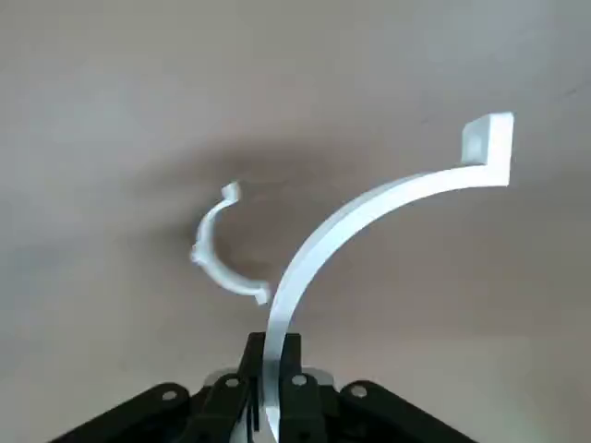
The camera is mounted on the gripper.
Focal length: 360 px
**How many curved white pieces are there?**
There are two curved white pieces.

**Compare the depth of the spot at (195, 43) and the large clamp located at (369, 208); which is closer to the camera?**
the large clamp located at (369, 208)

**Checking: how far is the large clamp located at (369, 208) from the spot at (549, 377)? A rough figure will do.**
around 46 cm

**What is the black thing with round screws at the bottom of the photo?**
It is a gripper with two jaws.

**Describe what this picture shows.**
A black gripper holds a large curved white piece above a plain greyish-beige surface, with a smaller curved white piece further away.

